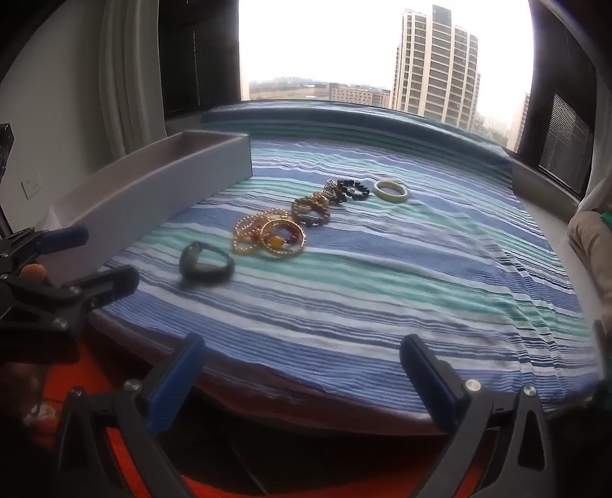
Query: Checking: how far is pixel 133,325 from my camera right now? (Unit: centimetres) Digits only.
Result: 22.8
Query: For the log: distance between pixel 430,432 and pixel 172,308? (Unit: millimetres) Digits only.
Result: 322
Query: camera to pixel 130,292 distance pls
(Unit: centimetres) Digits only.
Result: 11.5
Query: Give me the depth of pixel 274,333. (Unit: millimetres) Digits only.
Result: 240
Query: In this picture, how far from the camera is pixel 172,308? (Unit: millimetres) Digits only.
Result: 255
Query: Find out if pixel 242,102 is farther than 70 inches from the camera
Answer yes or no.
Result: No
